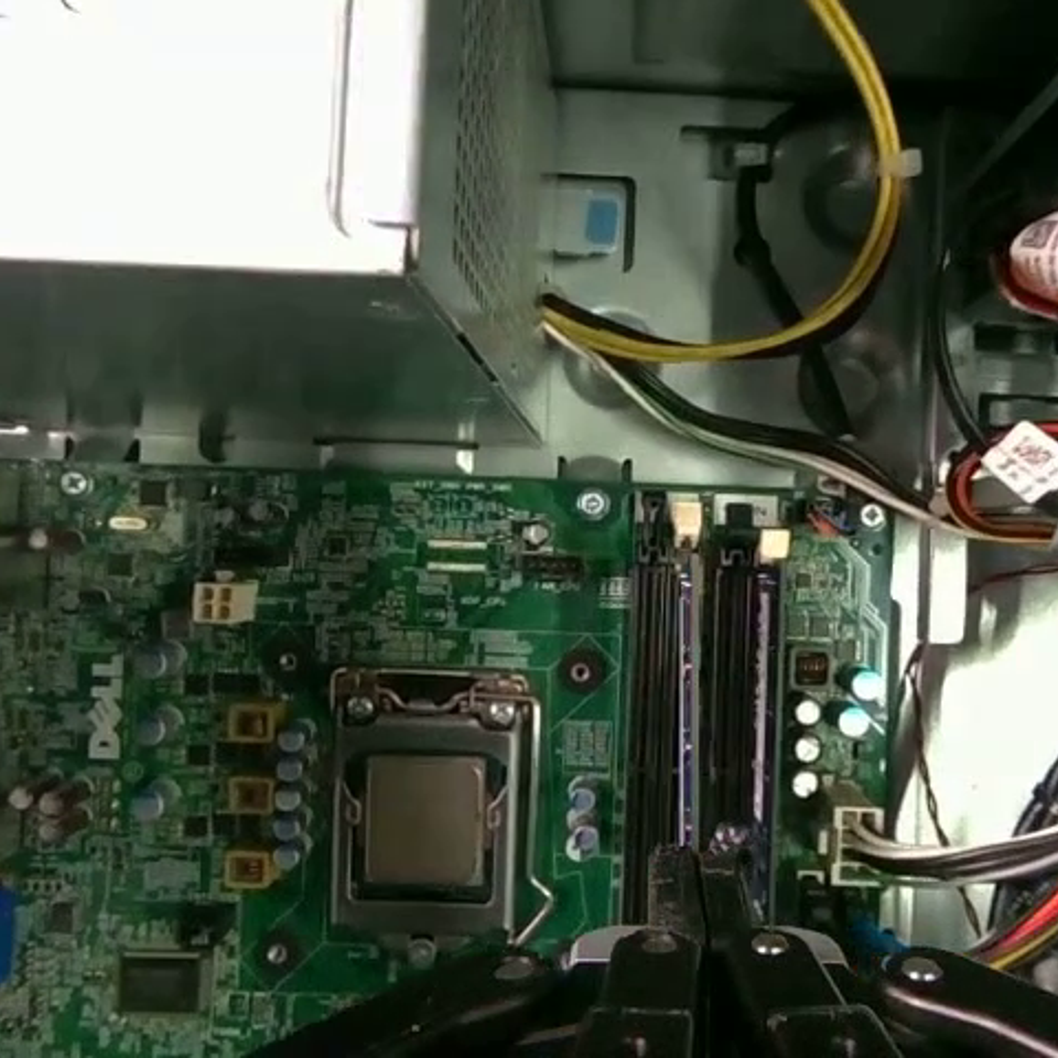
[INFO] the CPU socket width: 4.8 cm.
